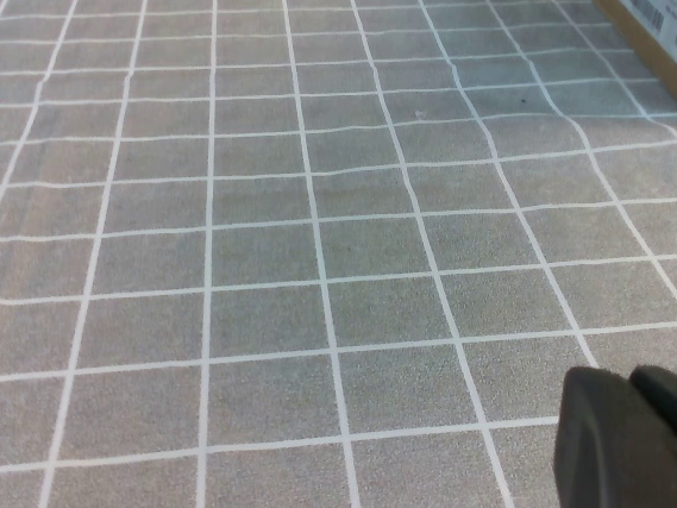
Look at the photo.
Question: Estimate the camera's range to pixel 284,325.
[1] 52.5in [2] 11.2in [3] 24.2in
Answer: [2] 11.2in

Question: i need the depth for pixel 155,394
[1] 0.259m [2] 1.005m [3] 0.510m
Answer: [1] 0.259m

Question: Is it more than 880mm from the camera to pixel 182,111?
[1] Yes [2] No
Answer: [2] No

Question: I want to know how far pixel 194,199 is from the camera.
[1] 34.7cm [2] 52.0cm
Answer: [1] 34.7cm

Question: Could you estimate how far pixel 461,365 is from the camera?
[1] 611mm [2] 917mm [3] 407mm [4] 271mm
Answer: [4] 271mm

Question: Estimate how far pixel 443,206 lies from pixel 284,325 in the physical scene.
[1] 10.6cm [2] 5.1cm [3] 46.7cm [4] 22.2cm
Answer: [1] 10.6cm

